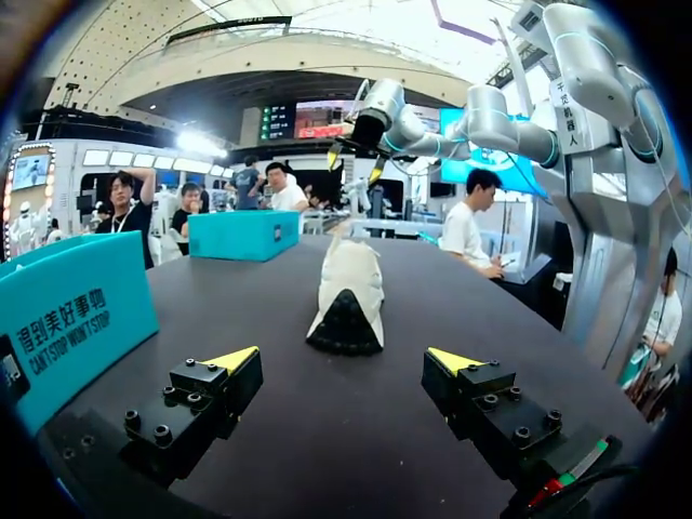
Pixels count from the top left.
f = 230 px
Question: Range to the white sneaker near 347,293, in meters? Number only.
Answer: 0.231

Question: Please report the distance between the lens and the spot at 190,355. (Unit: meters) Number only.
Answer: 0.207

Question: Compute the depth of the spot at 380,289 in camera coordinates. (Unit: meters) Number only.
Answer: 0.254

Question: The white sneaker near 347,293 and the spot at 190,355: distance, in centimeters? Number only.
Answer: 19.8

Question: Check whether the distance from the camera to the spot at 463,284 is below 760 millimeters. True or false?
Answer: true

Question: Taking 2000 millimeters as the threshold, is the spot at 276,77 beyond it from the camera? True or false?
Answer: true

